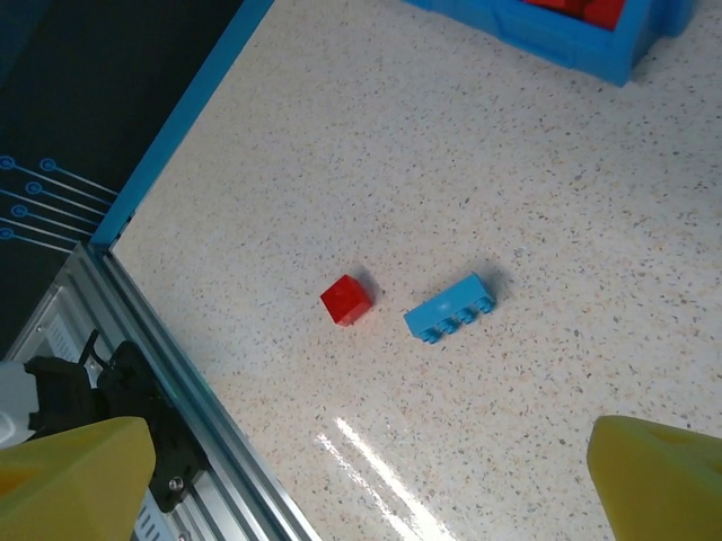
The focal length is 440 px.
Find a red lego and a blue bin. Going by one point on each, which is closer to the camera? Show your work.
Red lego: pixel (346, 301), depth: about 37.6 cm
Blue bin: pixel (560, 38), depth: about 30.9 cm
Comparison: 30.9 < 37.6
Closer: blue bin
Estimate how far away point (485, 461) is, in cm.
31.5
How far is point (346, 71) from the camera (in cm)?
47.4
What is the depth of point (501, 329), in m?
0.332
